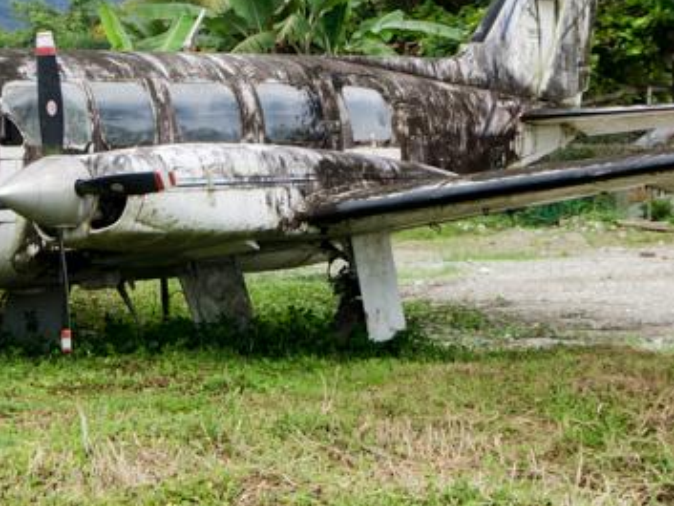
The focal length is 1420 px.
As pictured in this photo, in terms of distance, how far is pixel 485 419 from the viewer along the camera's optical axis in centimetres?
902

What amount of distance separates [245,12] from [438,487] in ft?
54.0

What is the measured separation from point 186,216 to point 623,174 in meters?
3.67

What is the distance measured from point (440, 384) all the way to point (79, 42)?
94.4 ft

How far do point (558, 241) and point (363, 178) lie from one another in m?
11.0

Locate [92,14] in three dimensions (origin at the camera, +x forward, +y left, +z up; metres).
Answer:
(39.14, 6.84, 6.69)

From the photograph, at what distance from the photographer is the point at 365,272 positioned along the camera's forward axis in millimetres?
12768

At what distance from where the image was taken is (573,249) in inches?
876

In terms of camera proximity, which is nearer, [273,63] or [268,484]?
[268,484]

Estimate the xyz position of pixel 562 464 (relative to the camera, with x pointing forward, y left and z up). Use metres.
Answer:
(8.24, -1.25, -1.18)

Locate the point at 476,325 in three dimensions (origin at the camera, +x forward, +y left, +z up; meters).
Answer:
(14.46, -1.38, -0.72)

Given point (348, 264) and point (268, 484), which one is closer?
point (268, 484)

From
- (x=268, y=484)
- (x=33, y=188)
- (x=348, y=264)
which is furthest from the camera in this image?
(x=348, y=264)

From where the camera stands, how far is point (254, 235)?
11982 millimetres

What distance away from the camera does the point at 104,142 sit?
11886mm

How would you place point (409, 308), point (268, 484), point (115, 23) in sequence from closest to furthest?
point (268, 484), point (409, 308), point (115, 23)

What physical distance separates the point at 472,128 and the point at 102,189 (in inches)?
214

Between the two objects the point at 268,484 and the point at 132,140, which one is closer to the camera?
the point at 268,484

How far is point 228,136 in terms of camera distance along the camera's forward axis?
12674 millimetres

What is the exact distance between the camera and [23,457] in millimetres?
7671

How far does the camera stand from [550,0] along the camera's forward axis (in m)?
16.6

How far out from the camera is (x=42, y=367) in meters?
11.2

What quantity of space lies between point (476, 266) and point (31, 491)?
44.3 feet
